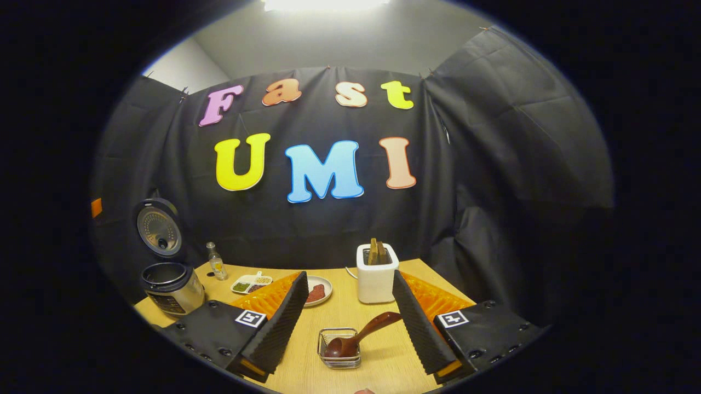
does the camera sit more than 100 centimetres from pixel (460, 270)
No.
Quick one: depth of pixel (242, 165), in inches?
It's roughly 28.3 inches from the lens.
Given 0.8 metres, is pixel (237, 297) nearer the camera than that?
Yes.
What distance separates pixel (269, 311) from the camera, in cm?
It's about 7.3 centimetres away.
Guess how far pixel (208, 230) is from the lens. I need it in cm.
That's 68.3 centimetres.
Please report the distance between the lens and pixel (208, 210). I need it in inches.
That's 26.7 inches.
